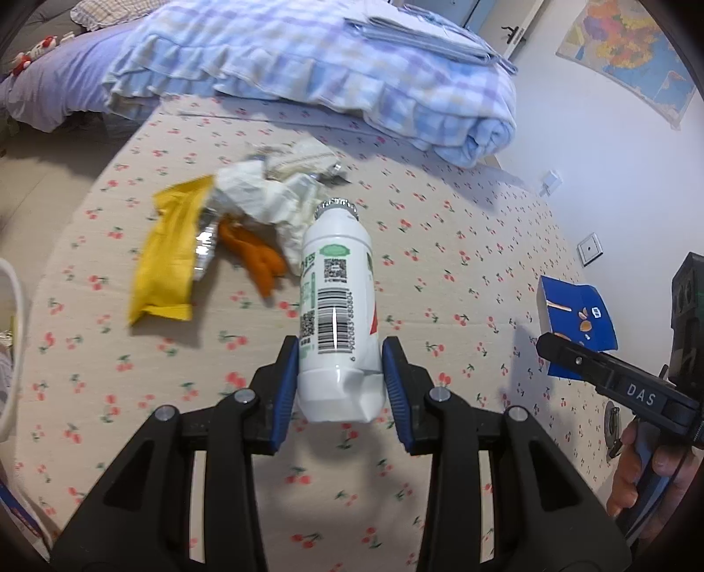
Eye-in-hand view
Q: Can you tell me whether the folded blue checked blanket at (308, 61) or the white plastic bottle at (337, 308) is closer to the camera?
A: The white plastic bottle is nearer the lens.
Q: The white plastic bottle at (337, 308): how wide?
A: Maybe 3.3cm.
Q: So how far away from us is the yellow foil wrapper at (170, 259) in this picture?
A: 13.8cm from the camera.
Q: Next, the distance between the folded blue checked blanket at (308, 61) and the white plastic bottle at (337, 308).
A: I'd say 31.0cm.
